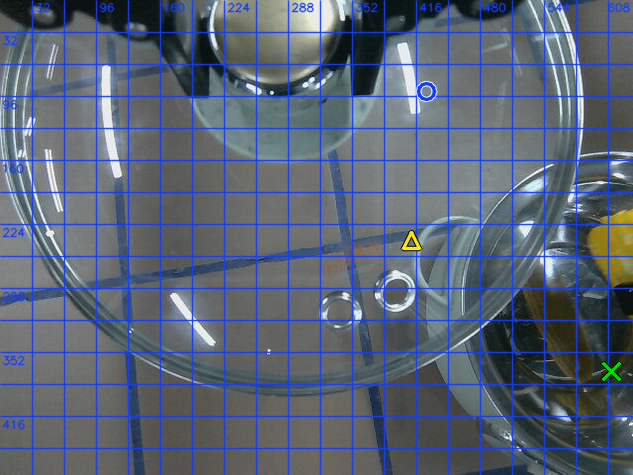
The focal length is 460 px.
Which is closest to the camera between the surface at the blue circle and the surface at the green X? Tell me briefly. The surface at the green X is in front.
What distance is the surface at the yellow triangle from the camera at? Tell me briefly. 18.6 inches, roughly.
